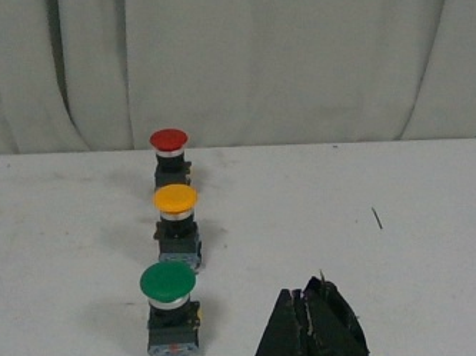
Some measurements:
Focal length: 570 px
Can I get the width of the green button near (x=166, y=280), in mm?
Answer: around 37 mm
